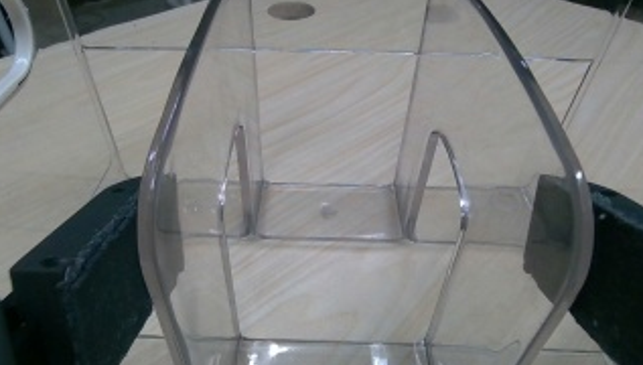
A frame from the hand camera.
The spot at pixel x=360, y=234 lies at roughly 23.2 centimetres from the camera.
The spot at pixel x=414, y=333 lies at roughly 19.2 centimetres from the camera.
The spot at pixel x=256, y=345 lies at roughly 18.7 centimetres from the camera.
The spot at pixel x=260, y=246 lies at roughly 22.5 centimetres from the camera.
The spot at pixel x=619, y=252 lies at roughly 7.5 centimetres from the camera.
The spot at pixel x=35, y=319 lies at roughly 6.1 centimetres from the camera.
